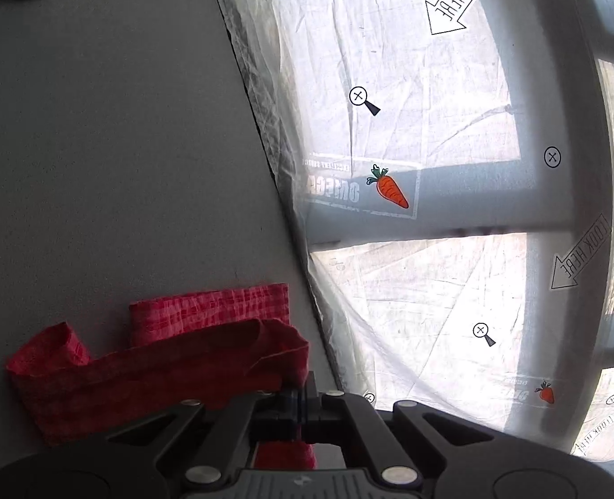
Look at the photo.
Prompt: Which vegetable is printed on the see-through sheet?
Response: A carrot

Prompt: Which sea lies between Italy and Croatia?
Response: The Adriatic Sea lies between Italy and Croatia.

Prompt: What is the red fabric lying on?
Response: The red fabric is lying on a plain grey surface.

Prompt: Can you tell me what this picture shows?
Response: A black gripper is positioned by a red checked cloth on a grey surface, with a bright, translucent printed sheet hanging alongside.

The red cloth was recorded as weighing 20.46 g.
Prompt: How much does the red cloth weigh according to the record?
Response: 20.46 g

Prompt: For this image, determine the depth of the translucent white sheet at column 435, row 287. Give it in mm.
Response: I'd say 491 millimetres.

